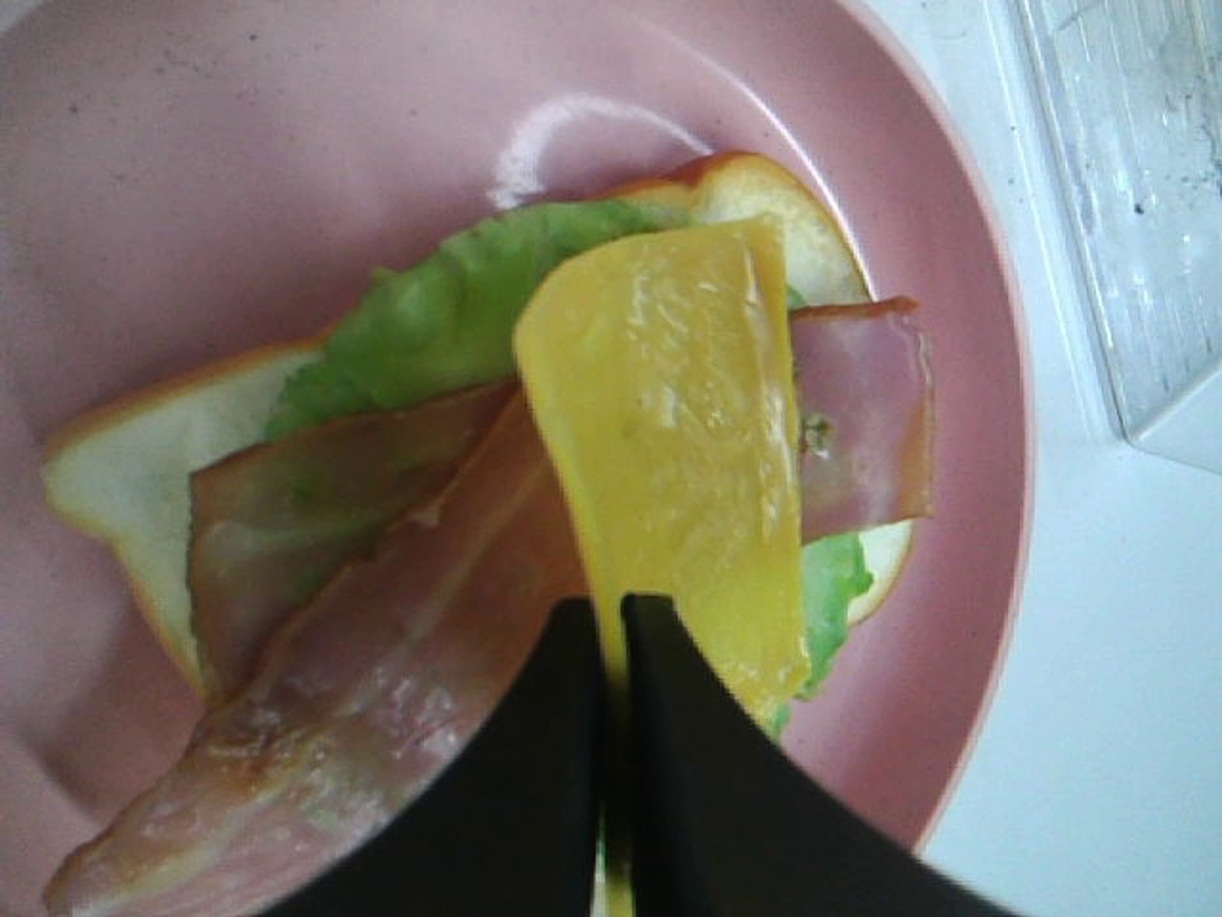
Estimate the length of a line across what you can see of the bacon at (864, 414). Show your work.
Real span ~ 4.0 cm
Edge pixels: (858, 306), (871, 525)
Apparent span = sqrt((871 - 858)**2 + (525 - 306)**2) = 219 px
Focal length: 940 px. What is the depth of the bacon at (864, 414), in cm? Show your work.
Depth = focal length * real span / apparent span = 940 * 4.0 / 219 = 17.2 cm
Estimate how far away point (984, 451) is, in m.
0.200
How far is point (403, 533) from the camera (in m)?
0.130
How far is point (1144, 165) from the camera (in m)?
0.251
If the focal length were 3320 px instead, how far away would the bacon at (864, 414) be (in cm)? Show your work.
Depth = focal length * real span / apparent span = 3320 * 4.0 / 219 = 60.6 cm
